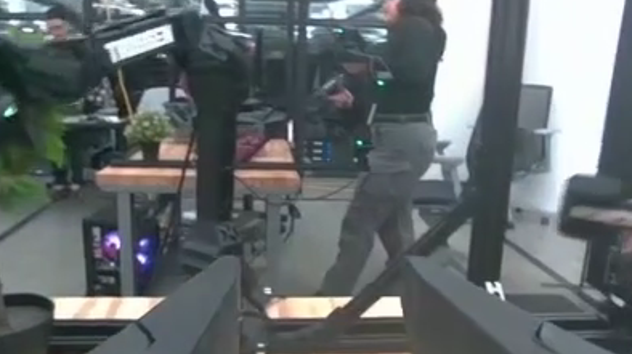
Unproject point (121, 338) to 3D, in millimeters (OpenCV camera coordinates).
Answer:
(-26, 21, 66)

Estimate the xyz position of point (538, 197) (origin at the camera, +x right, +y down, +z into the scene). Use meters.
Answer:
(1.556, 0.151, 3.775)

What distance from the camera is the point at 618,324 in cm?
78.4

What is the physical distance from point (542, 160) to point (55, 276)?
127.94 inches

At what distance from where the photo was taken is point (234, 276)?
9.6cm

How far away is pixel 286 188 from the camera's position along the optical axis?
1.89 metres

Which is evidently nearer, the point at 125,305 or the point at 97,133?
the point at 125,305

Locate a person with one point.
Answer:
(395, 125)

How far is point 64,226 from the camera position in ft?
11.86

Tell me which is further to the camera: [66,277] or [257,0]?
[257,0]

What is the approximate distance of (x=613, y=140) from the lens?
2800 millimetres

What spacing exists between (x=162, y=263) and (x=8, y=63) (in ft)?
7.81

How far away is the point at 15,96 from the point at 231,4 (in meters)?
4.19

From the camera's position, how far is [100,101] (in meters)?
4.02

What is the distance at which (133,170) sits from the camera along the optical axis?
1933 mm

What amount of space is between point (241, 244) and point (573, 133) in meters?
3.43

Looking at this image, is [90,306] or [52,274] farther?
[52,274]

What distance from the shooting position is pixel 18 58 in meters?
0.40
